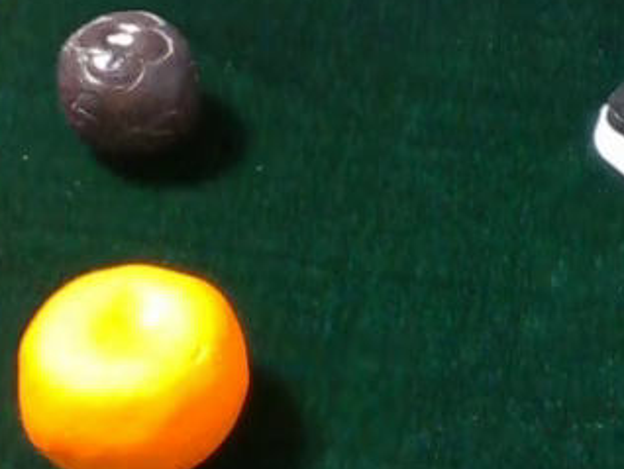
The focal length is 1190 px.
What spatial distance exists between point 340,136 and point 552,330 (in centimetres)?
13.5

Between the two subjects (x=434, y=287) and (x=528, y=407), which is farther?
(x=434, y=287)

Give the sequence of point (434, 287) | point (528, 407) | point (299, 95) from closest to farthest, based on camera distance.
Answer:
point (528, 407)
point (434, 287)
point (299, 95)

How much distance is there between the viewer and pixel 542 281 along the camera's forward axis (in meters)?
0.473

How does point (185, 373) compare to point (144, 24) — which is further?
point (144, 24)

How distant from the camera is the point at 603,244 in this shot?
1.585ft

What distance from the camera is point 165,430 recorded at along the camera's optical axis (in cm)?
38.8

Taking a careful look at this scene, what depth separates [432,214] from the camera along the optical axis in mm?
497

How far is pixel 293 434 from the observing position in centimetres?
43.6

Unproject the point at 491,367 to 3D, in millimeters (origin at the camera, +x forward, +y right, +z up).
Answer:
(449, 68, -50)

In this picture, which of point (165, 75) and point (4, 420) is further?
point (165, 75)

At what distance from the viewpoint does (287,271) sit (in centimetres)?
48.3

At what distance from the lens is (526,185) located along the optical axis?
505 mm

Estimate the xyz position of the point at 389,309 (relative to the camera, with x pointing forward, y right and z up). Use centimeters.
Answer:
(46.8, 3.0, -2.9)

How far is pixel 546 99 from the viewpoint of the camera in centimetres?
53.8

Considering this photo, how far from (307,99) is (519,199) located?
111mm

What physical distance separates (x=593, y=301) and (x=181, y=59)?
197 millimetres

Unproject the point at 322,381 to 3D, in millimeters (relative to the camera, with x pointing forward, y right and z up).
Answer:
(449, 4, -55)

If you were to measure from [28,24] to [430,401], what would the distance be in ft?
0.924

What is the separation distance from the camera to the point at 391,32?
572 millimetres

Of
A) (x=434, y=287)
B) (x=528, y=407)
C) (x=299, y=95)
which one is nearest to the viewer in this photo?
(x=528, y=407)

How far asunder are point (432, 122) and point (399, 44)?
5.5cm

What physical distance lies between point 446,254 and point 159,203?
123mm
